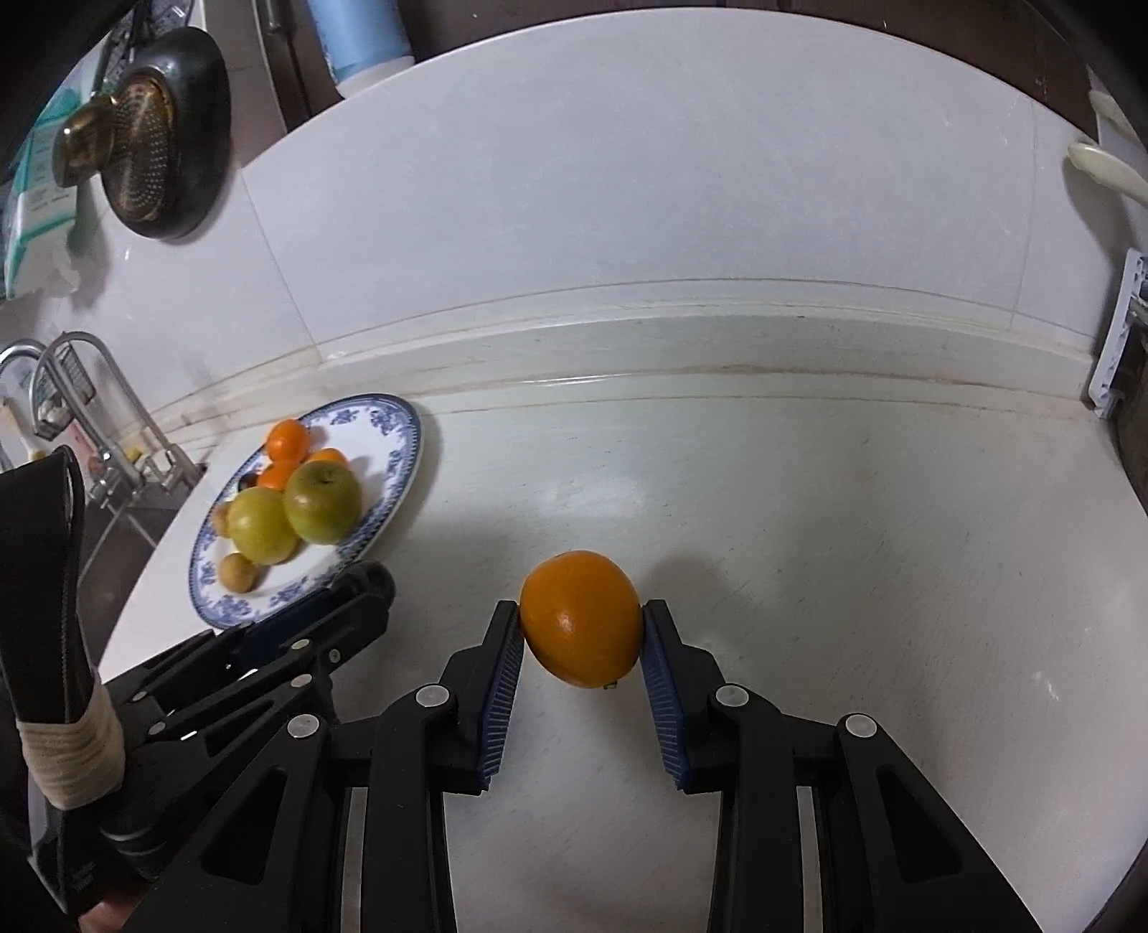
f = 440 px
How broad is the orange at column 580, row 610, in meters? No need to be exact. Return JSON.

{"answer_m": 0.03}

Of the plate at column 377, row 432 and the orange at column 580, row 610, which is a longer way from the camera? Return JSON.

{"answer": "plate"}

